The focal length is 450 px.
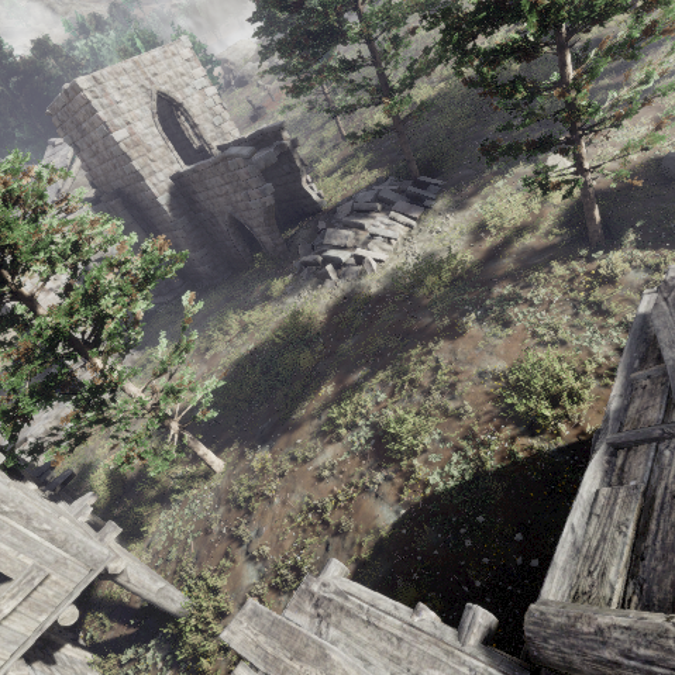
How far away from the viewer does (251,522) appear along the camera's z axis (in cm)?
1121

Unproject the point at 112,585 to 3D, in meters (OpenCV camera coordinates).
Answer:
(-6.26, 6.98, 13.05)

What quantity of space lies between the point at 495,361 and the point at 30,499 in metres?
9.69

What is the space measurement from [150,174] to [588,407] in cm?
2058

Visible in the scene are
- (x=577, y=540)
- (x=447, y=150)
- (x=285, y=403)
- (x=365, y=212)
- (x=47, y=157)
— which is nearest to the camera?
(x=577, y=540)

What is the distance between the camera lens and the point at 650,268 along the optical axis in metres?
9.88

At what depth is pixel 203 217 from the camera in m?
22.6

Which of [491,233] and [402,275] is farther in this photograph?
[402,275]

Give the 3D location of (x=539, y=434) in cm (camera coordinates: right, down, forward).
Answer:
(402, 194, 857)

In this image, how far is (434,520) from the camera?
27.7ft

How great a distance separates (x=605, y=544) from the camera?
3.27 m

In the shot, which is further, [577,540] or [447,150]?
[447,150]

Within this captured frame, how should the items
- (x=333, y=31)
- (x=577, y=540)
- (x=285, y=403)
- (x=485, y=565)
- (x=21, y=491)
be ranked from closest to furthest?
(x=577, y=540) < (x=485, y=565) < (x=21, y=491) < (x=285, y=403) < (x=333, y=31)

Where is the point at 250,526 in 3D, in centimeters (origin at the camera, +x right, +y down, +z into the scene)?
(-210, 464, 1115)

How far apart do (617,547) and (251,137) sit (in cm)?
2229

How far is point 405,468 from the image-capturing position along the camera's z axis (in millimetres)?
9524

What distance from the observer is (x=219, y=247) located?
23.8 meters

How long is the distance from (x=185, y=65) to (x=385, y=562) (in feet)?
76.9

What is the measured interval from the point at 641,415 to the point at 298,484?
8530 millimetres

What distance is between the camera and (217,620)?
9.84m

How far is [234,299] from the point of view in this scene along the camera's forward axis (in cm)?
2168

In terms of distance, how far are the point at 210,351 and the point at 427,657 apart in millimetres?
16870

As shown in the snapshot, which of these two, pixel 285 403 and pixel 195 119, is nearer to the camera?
pixel 285 403
